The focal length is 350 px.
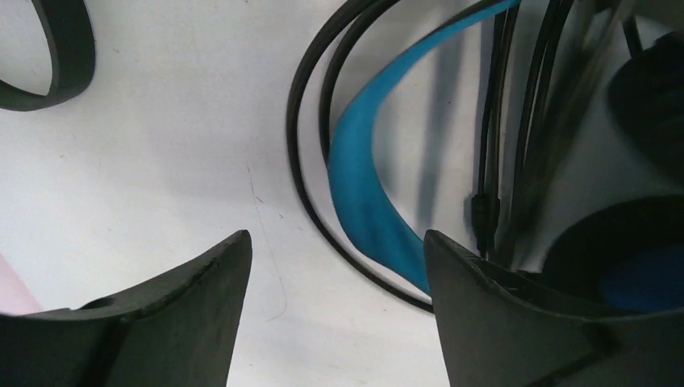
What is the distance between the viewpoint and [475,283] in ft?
0.30

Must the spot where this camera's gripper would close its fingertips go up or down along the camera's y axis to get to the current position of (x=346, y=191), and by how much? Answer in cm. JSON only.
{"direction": "up", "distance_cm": 1.9}

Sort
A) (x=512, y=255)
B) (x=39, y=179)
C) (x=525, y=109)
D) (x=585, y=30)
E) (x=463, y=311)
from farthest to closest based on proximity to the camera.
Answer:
(x=39, y=179)
(x=512, y=255)
(x=525, y=109)
(x=585, y=30)
(x=463, y=311)

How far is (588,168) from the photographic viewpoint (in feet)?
0.54

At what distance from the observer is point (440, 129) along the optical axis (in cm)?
17.9

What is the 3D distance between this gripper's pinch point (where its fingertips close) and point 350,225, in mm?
34

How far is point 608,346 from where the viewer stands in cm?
5.0

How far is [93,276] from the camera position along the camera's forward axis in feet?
1.26

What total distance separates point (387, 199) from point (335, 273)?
86 mm

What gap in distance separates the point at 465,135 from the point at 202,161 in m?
0.17

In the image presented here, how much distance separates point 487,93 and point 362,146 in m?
0.06

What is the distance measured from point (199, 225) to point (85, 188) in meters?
0.12

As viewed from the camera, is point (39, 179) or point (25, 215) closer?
point (39, 179)

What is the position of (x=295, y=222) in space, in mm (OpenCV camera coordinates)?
(-35, 20, 245)

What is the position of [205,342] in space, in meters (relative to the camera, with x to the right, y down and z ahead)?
(-0.039, 0.041, 0.096)

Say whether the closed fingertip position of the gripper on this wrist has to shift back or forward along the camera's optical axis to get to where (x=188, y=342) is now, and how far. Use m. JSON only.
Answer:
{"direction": "back", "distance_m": 0.064}

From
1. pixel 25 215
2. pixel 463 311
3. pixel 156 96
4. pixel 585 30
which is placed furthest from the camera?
pixel 25 215

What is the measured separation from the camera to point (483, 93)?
0.16m

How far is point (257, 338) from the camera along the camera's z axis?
343 mm

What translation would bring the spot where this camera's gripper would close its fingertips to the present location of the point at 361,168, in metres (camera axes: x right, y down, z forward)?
(0.011, -0.031, 0.029)

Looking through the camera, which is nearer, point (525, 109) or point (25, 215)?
point (525, 109)

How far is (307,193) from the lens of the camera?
228mm

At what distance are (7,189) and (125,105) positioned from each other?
219 mm

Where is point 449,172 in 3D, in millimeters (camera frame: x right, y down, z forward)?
(58, -12, 190)

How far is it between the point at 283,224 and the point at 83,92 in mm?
169

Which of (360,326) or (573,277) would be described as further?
(360,326)

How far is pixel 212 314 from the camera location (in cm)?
10.1
